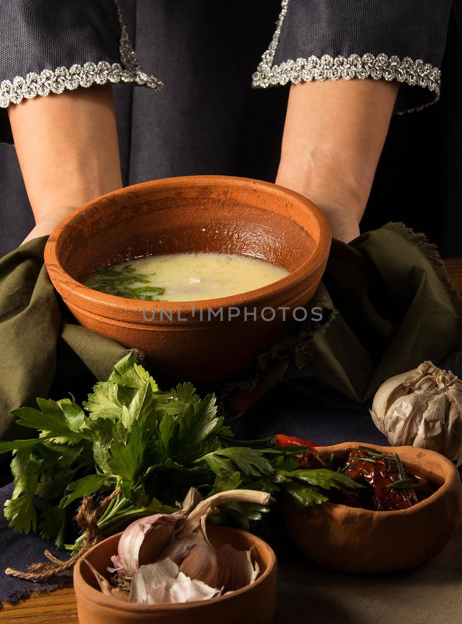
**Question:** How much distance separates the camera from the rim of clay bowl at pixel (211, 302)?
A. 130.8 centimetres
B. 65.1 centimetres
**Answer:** B

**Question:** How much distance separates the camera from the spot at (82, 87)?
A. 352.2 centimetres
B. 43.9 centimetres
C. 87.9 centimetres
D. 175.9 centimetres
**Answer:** C

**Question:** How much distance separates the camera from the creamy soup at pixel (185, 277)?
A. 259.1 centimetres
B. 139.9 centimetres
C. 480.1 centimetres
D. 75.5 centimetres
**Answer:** D

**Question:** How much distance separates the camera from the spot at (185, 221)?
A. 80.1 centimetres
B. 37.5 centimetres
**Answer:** A

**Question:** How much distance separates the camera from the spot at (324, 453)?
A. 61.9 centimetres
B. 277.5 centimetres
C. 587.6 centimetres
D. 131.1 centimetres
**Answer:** A

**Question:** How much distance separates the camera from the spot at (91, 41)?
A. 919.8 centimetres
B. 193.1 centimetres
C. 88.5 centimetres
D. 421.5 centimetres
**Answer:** C

